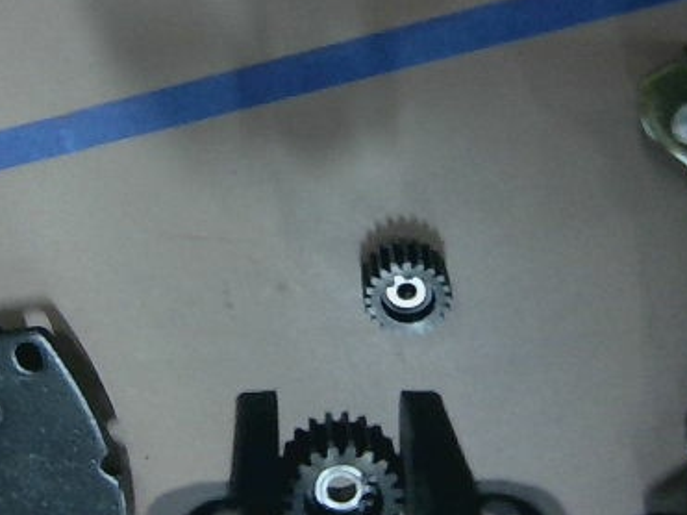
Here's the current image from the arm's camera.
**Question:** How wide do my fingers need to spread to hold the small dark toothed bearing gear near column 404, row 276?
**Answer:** approx. 2.1 cm

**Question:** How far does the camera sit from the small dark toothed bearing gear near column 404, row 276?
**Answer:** approx. 20.5 cm

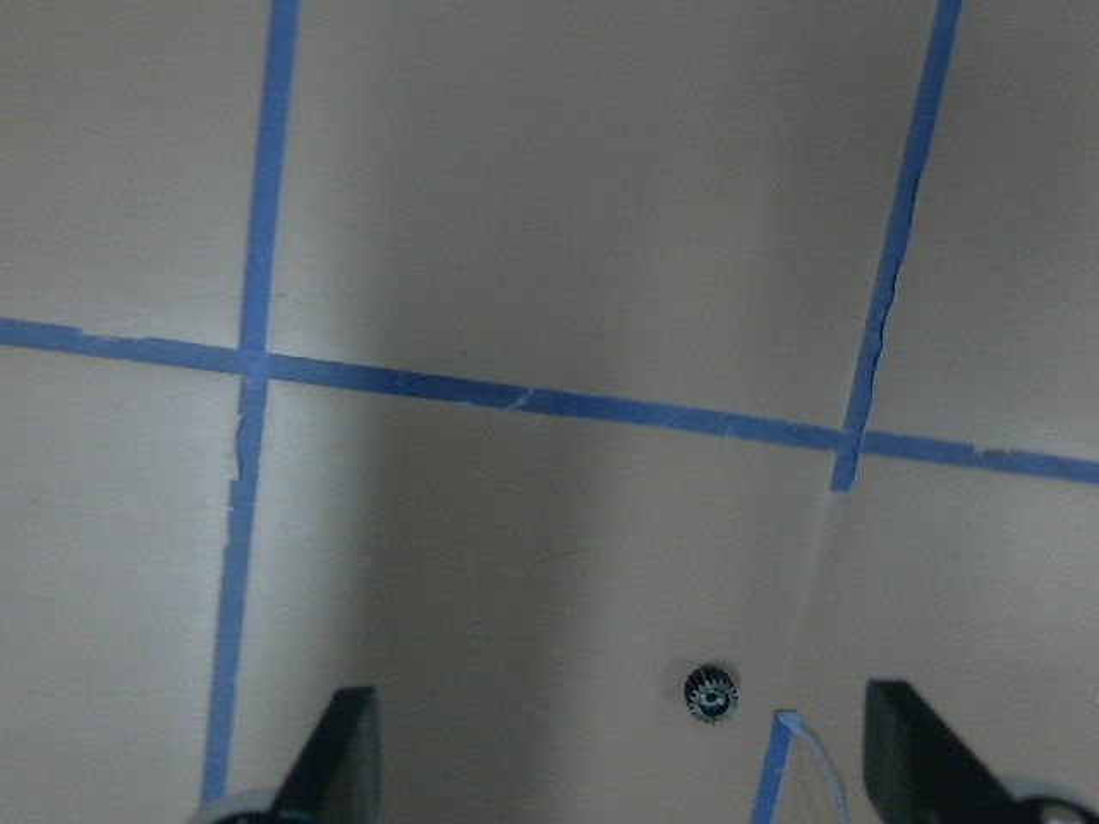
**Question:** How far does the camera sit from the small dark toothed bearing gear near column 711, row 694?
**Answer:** approx. 34.7 cm

